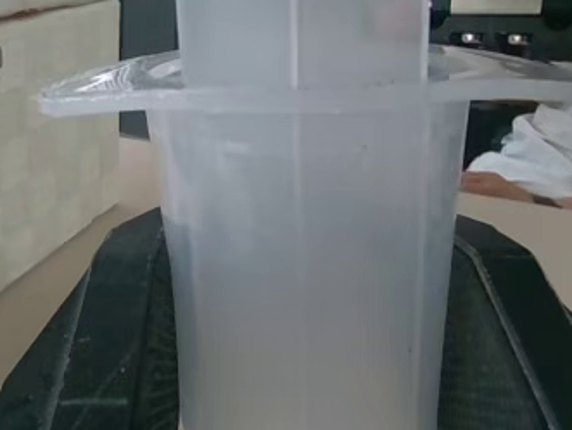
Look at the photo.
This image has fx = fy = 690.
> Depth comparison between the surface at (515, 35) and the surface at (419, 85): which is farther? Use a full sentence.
Of the surface at (515, 35) and the surface at (419, 85), the one with the larger depth is the surface at (515, 35).
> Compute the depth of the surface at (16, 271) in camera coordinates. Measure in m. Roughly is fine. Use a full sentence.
The estimated depth of the surface at (16, 271) from the camera is 0.40 m.
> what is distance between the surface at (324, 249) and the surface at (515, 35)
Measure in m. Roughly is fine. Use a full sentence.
Going straight from the surface at (324, 249) to the surface at (515, 35) covers 0.08 m.
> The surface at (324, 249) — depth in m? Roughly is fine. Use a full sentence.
In camera coordinates, the surface at (324, 249) has a depth of 0.07 m.
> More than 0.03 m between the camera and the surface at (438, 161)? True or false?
true
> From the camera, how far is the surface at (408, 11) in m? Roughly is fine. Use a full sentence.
The range from the camera to the surface at (408, 11) is 0.07 m.
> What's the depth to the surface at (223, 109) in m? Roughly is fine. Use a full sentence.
The surface at (223, 109) lies at roughly 0.07 m from the camera.
